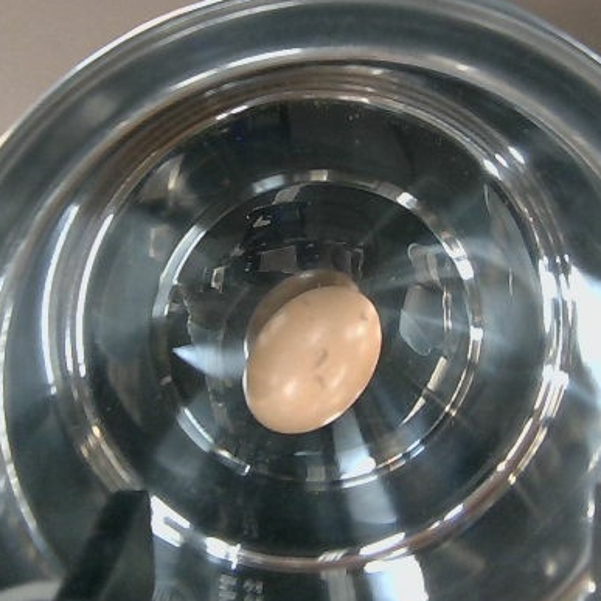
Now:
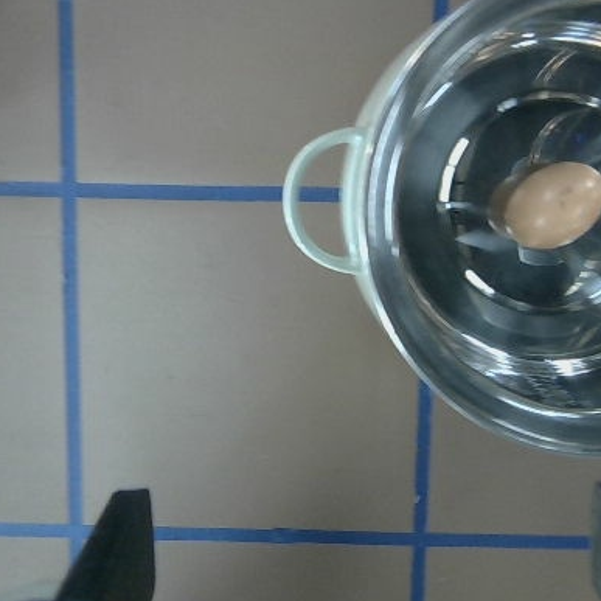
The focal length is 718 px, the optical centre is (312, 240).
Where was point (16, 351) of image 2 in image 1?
out of view
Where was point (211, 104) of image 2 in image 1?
out of view
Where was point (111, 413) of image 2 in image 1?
out of view
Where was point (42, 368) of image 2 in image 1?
out of view
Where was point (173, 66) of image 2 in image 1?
out of view
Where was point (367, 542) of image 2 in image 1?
out of view
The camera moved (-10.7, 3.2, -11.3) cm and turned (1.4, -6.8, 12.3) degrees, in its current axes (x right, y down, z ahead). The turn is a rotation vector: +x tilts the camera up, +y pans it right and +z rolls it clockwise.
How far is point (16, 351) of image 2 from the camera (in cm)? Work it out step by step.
Match in image 1: out of view, so can't triangulate
Estimated depth ≈ 50.0 cm
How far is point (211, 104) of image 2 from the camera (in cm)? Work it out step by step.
Match in image 1: out of view, so can't triangulate
Estimated depth ≈ 47.9 cm
